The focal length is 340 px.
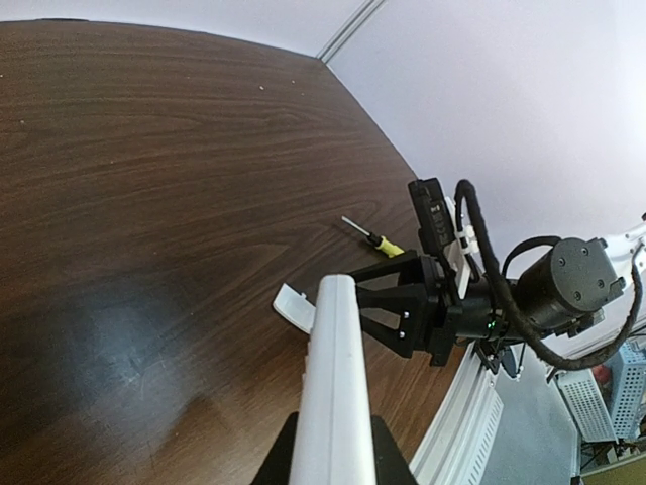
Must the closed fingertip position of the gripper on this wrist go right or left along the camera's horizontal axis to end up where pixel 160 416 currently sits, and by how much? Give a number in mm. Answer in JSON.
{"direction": "left", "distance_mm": 119}

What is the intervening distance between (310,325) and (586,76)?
741 millimetres

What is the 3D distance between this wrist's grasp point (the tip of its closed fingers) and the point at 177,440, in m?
0.167

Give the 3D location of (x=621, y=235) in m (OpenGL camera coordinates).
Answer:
(0.301, 0.018, -0.265)

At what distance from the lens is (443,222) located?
0.790ft

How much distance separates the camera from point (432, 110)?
728mm

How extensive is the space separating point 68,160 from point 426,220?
31.2 centimetres

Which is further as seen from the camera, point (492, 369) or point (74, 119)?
point (492, 369)

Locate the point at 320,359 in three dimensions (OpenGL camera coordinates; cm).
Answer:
(-0.3, -2.9, -9.1)

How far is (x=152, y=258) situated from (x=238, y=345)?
10.2 cm

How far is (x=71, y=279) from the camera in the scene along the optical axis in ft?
0.649

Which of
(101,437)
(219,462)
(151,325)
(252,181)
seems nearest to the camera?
(101,437)

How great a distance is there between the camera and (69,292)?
19.3 centimetres

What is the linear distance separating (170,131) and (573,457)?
107.5cm

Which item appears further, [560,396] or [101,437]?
[560,396]

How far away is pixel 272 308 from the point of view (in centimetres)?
30.9

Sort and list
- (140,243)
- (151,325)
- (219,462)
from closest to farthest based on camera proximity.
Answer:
(219,462), (151,325), (140,243)

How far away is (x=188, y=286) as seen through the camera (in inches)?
10.38

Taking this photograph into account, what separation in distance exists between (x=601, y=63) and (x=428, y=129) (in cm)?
44.5

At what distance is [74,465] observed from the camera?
14.0cm

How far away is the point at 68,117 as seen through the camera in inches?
9.80

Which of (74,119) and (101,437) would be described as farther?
(74,119)

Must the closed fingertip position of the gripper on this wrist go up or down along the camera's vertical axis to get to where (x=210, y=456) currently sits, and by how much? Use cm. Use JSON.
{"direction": "down", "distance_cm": 9.2}

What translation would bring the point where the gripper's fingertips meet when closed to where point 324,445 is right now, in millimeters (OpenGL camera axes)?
(-3, 15, 33)

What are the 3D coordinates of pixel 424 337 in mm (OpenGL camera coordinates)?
(76, -70, -268)

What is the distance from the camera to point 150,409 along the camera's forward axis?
19.4 centimetres

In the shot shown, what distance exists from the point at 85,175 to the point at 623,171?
88.9 cm
